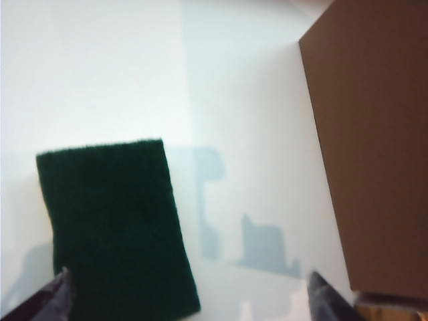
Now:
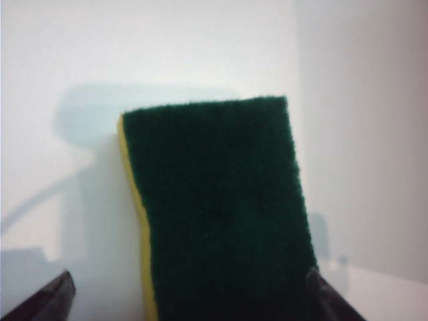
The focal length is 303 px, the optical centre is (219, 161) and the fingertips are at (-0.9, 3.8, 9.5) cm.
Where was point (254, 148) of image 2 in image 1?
[138, 175]
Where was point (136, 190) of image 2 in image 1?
[45, 207]
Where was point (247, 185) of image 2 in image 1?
[132, 201]
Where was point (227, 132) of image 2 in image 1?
[116, 165]
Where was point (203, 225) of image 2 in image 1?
[96, 230]
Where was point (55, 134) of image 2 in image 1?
out of view
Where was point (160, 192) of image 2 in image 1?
[61, 208]
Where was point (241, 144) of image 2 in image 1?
[127, 172]
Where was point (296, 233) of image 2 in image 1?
[171, 235]
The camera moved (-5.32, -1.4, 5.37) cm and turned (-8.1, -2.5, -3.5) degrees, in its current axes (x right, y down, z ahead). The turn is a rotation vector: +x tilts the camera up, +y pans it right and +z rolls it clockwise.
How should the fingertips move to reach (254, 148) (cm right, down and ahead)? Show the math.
Match in image 1: (138, 175)
Lens distortion: small
Corrected for the turn = (138, 175) rotated by (8.1, 2.5, 3.5) degrees = (152, 128)
Disparity in x = 152 − 254 = -102 px
Pixels from centre = 152 − 219 = -67 px
Depth = (focal length × move right − pixels from centre × move ahead) ÷ disparity = (303 × (-5.32) − (-67) × 5.37) ÷ (-102) = (-1611.96 − (-359.79)) ÷ (-102) = -1252.17 ÷ (-102) = 12.3 cm
Right of the camera = (x − centre x) × depth ÷ focal length = (254 − 219) × 12.3 ÷ 303 = 1.4 cm
Down from the camera = (y − centre y) × depth ÷ focal length = (148 − 161) × 12.3 ÷ 303 = -0.5 cm
From the fingertips = (right, down, depth) − fingertips = (1.4, -0.5, 12.3) − (-0.9, 3.8, 9.5) = (2.3, -4.3, 2.8) cm
Between the fingers? no
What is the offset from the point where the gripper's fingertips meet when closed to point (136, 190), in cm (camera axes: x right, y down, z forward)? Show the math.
Match in image 1: (45, 207)
Lens distortion: small
Corrected for the turn = (45, 207) rotated by (8.1, 2.5, 3.5) degrees = (62, 153)
Disparity in x = 62 − 136 = -74 px
Pixels from centre = 62 − 219 = -157 px
Depth = (focal length × move right − pixels from centre × move ahead) ÷ disparity = (303 × (-5.32) − (-157) × 5.37) ÷ (-74) = (-1611.96 − (-843.09)) ÷ (-74) = -768.87 ÷ (-74) = 10.4 cm
Right of the camera = (x − centre x) × depth ÷ focal length = (136 − 219) × 10.4 ÷ 303 = -2.8 cm
Down from the camera = (y − centre y) × depth ÷ focal length = (190 − 161) × 10.4 ÷ 303 = 1.0 cm
From the fingertips = (right, down, depth) − fingertips = (-2.8, 1.0, 10.4) − (-0.9, 3.8, 9.5) = (-1.9, -2.8, 0.9) cm
Between the fingers? no
